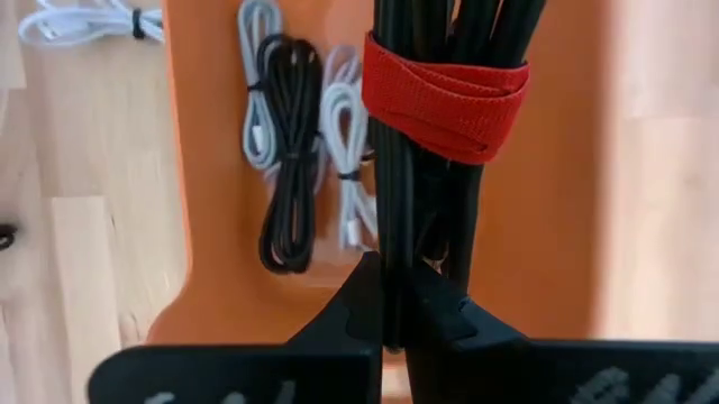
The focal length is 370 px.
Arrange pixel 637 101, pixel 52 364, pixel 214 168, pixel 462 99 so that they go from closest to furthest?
pixel 462 99, pixel 214 168, pixel 637 101, pixel 52 364

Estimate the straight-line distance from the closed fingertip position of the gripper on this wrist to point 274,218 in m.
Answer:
0.14

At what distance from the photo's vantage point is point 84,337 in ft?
0.92

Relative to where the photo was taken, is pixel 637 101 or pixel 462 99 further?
pixel 637 101

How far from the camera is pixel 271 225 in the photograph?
231 millimetres

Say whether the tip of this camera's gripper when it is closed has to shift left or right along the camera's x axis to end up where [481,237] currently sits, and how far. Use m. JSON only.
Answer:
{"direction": "right", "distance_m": 0.078}

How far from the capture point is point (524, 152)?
0.818 ft

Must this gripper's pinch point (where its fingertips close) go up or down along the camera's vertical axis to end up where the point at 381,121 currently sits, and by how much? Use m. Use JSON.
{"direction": "up", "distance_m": 0.038}

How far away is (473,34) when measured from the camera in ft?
0.26

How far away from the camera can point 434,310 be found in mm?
71

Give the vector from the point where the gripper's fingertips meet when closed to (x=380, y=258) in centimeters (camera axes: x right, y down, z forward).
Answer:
(-0.4, -0.4, -1.1)

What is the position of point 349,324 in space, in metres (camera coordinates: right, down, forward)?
(-0.001, 0.021, 0.064)

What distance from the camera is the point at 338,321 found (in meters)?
0.07

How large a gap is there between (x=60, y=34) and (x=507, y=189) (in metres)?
0.31

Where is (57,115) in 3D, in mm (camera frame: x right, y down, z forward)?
(-213, -64, 259)

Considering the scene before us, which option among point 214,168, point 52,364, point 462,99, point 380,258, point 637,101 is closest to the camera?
point 462,99

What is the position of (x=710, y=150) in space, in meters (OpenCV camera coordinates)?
(0.241, -0.036, 0.246)

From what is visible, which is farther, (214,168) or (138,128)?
(138,128)

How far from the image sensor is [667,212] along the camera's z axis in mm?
252

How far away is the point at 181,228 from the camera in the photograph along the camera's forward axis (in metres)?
0.27

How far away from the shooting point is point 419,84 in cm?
7.5

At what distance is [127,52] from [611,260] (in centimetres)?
37.0

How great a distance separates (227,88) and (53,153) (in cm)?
14.9

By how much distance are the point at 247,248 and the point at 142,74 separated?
143 mm

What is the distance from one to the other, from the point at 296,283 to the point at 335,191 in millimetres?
72

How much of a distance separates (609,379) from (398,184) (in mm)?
58

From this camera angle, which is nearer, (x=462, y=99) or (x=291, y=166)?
(x=462, y=99)
